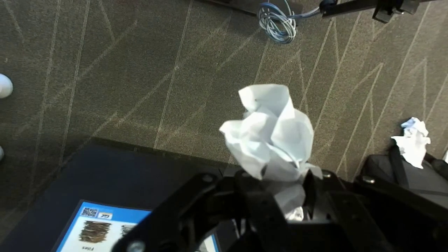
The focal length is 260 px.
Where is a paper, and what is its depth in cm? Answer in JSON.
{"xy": [413, 142], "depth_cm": 114.1}
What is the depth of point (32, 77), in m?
0.829
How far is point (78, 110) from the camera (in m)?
0.888
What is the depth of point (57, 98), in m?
0.862
